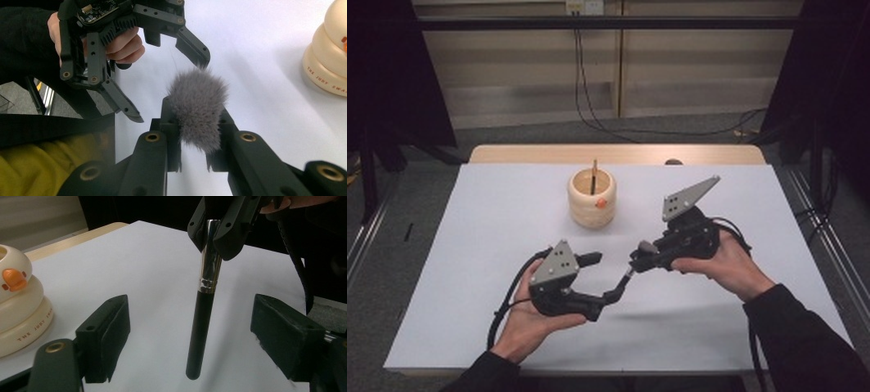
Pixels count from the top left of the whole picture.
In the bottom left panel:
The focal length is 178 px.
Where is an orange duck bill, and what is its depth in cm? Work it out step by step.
Location: (13, 278)
Opposite edges: (12, 268), (18, 290)
Span in pixels = √((18 - 12)² + (290 - 268)²) = 23 px
Actual span ≈ 2.1 cm
Depth = focal length × actual span / span in pixels = 178 × 2.1 / 23 = 16.3 cm
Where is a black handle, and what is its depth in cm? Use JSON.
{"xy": [201, 331], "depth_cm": 12.5}
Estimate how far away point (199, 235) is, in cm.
11.2
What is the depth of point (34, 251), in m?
0.439
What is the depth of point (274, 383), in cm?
19.0
